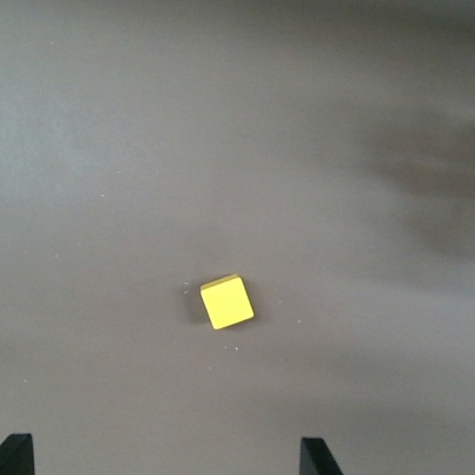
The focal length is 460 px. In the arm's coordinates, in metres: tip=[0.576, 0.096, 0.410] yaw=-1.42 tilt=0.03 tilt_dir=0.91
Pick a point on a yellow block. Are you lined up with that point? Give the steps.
Yellow block: at (225, 296)
Going straight down, the gripper lands at: (197, 300)
Error right in the image ~ 0.035 m
Error up in the image ~ 0.011 m
Image right, in the arm's axes = (cos(yaw), sin(yaw)) = (cos(-1.42), sin(-1.42)) = (0.150, -0.989)
Image up, in the arm's axes = (-sin(yaw), cos(yaw)) = (0.989, 0.150)
Move = error right * image right + error up * image up = 0.035 * (0.150, -0.989) + 0.011 * (0.989, 0.150) = (0.016, -0.033) m
Goal = tip + move = (0.576, 0.096) + (0.016, -0.033) = (0.592, 0.063) m
Length of the move = sqrt(0.016**2 + (-0.033)**2) = 0.037 m
Lined up (within 0.02 m)? 0.037 >= 0.02, so no
